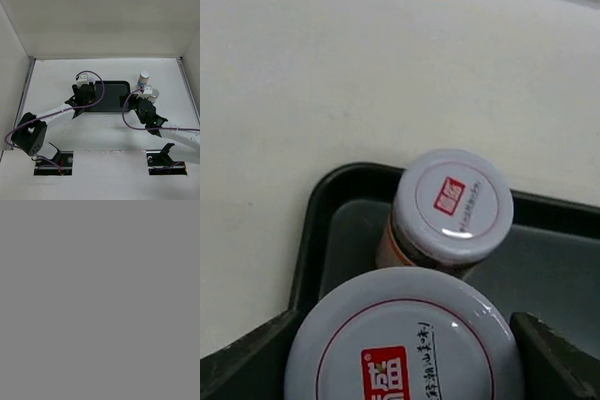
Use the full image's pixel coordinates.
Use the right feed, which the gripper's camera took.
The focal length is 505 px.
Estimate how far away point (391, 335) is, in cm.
12.6
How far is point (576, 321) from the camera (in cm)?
35.5
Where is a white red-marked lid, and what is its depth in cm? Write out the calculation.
Position in the image: (403, 391)
Endpoints: (284, 390), (523, 390)
Size in the image = 523 - 284 = 239 px
True size ≈ 5.9 cm
Distance from the camera = focal length · true size / size in the image = 505 · 5.9 / 239 = 12.5 cm
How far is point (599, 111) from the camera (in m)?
0.427
